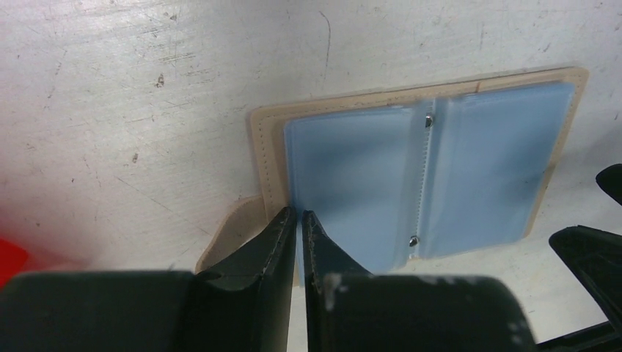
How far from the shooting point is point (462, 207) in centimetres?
17.4

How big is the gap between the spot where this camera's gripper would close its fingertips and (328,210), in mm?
17

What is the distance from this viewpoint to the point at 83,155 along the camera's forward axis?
12.3cm

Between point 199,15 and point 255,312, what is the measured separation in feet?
0.33

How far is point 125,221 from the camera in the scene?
141 millimetres

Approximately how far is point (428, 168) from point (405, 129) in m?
0.03

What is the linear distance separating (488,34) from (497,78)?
0.83 inches

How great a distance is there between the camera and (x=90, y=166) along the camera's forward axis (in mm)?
126

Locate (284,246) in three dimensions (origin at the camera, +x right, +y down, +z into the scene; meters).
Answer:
(-0.008, 0.021, 0.101)

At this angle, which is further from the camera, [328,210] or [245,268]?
[328,210]

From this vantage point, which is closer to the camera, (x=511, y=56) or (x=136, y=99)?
(x=136, y=99)

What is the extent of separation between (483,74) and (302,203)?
0.335 ft

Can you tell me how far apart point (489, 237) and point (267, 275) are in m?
0.17

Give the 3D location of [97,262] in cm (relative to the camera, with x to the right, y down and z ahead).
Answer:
(-10.0, 3.9, 14.8)

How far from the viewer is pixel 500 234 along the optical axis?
0.19 metres

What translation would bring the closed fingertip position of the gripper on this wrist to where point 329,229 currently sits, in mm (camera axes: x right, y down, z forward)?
(16, 9, 14)

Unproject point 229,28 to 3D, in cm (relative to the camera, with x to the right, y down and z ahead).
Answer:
(-2.9, -5.4, 11.3)

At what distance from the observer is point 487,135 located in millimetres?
154

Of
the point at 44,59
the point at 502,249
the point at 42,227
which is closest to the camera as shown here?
the point at 44,59

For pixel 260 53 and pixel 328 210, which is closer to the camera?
pixel 260 53

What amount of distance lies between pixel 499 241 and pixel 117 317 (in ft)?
0.71

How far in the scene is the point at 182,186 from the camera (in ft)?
0.46

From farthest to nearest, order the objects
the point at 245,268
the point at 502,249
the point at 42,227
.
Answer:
the point at 502,249
the point at 42,227
the point at 245,268

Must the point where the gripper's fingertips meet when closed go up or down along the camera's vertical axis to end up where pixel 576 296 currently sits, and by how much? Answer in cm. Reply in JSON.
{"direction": "down", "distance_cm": 8.0}

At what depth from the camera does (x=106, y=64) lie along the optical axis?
110 mm

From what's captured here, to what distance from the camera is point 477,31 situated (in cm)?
13.3

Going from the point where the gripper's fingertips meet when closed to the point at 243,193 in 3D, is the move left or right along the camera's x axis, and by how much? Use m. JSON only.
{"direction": "left", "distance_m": 0.025}
